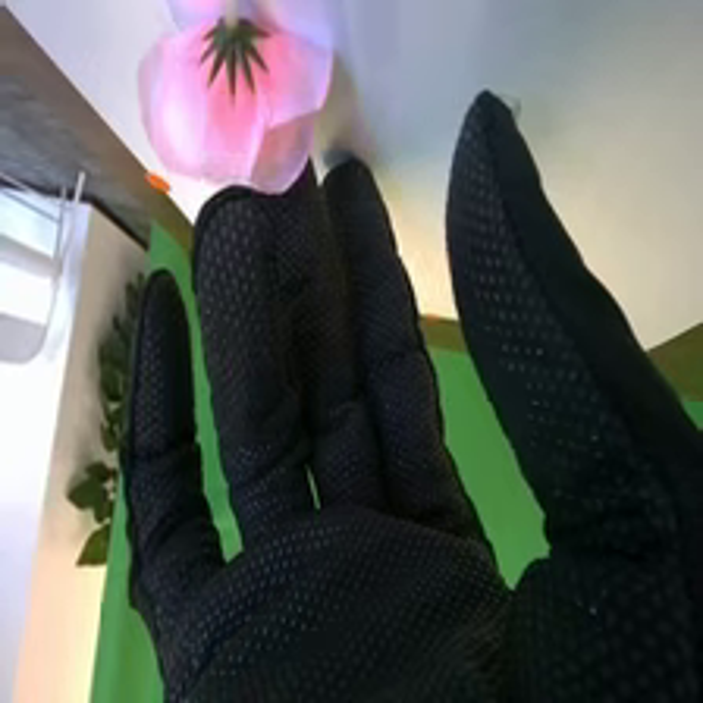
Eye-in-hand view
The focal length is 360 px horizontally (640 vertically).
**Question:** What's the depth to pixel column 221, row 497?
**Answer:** 0.770 m

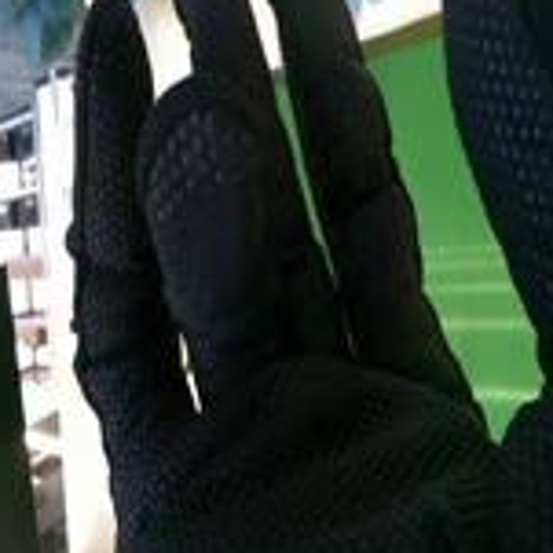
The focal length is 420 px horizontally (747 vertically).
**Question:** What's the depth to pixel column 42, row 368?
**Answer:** 5.244 m

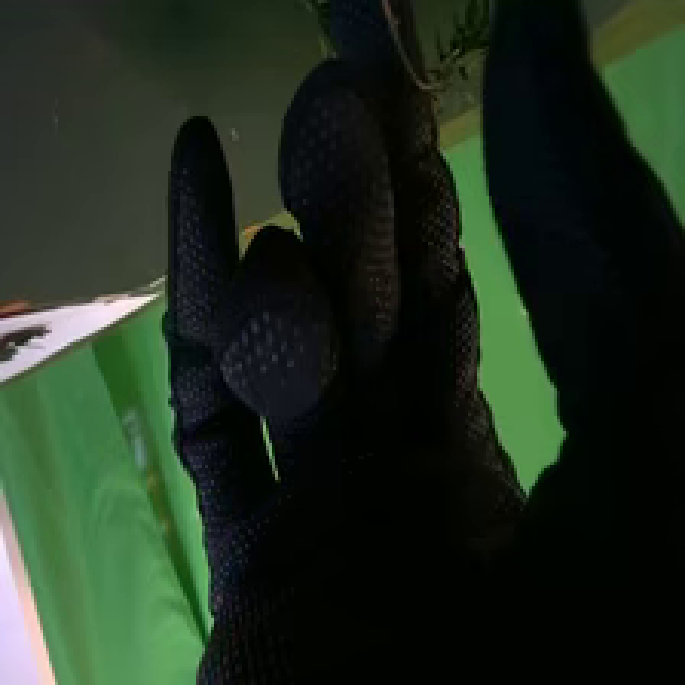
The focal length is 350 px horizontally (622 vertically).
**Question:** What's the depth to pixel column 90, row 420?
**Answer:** 0.877 m

